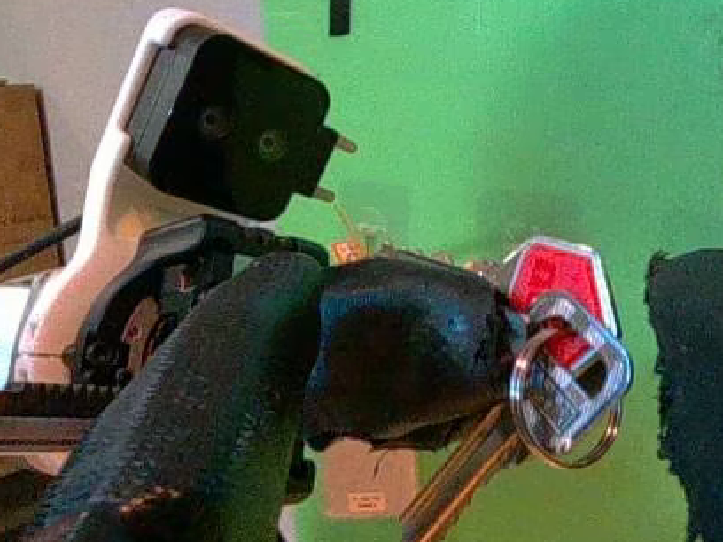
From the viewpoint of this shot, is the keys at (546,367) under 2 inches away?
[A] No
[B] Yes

[A] No

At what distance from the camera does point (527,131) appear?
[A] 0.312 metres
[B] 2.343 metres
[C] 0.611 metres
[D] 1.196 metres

[A] 0.312 metres

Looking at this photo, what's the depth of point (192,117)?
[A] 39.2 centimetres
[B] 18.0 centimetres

[B] 18.0 centimetres

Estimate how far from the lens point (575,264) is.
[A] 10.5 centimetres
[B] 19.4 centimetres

[A] 10.5 centimetres

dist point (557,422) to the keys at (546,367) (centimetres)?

0.8 centimetres.

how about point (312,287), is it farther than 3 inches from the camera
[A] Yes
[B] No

[A] Yes

